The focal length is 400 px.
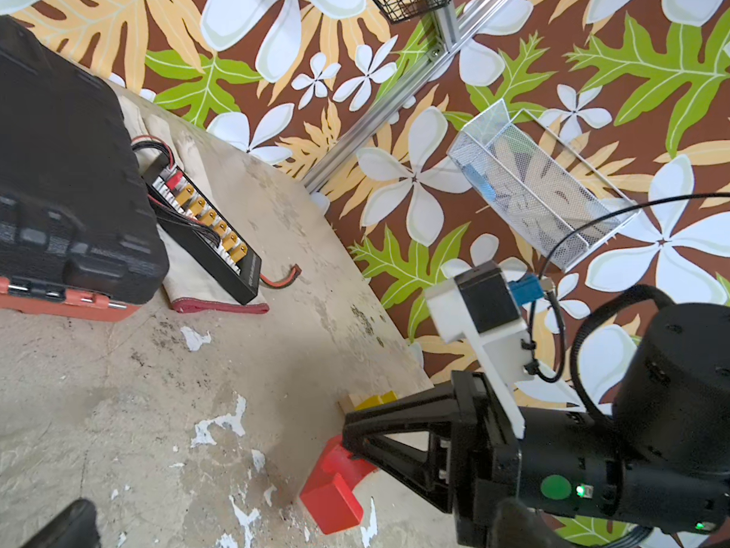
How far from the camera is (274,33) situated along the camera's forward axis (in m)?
0.585

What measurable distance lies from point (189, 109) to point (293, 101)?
0.201 metres

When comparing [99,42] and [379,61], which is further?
[379,61]

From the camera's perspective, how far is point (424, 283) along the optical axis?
2.846ft

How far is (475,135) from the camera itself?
76.9 centimetres

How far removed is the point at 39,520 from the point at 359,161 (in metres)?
0.866

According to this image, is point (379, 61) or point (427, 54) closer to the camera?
point (379, 61)

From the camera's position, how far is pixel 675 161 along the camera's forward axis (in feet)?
2.446

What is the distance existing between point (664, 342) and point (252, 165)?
23.60 inches

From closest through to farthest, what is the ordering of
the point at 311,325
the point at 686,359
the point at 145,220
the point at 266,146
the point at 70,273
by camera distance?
the point at 70,273, the point at 686,359, the point at 145,220, the point at 311,325, the point at 266,146

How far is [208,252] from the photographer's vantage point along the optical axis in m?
0.339

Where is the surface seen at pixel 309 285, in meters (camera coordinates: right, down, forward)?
(-0.081, 0.015, 0.562)

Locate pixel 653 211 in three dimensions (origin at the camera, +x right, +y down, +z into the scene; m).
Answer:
(0.457, -0.092, 0.751)

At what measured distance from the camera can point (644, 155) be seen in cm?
75.9

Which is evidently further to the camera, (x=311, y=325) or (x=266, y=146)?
(x=266, y=146)

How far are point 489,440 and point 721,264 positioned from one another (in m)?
0.673

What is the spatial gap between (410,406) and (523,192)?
572 millimetres

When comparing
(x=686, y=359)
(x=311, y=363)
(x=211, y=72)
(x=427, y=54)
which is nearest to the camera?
(x=686, y=359)

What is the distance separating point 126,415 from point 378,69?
0.762 meters

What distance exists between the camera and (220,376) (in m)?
0.295

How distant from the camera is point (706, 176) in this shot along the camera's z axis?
73.2 cm

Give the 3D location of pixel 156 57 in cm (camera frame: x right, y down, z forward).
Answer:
(-26.7, -25.8, 48.8)

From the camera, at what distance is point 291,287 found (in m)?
0.505
